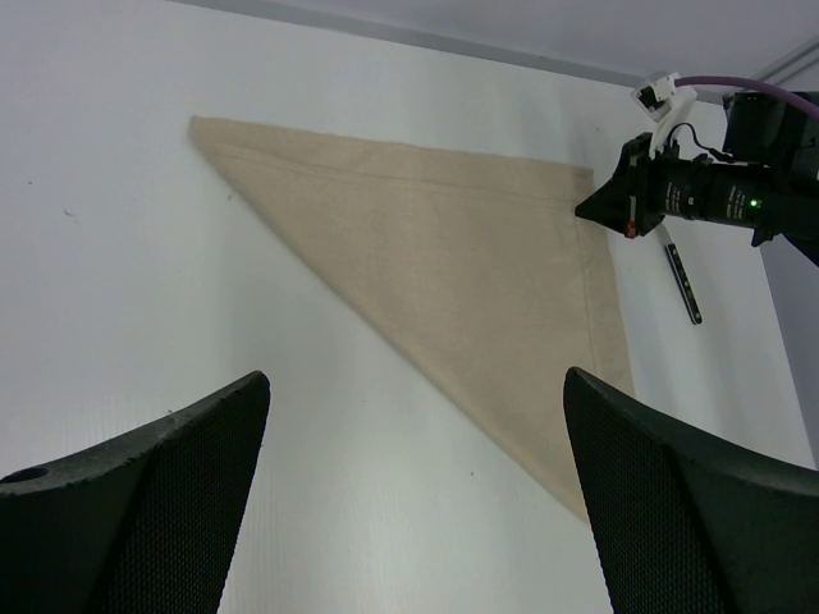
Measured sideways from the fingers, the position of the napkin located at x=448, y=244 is 1.5 inches right.
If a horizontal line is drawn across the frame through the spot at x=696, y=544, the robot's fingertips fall above it.
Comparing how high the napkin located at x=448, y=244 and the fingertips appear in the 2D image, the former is higher.
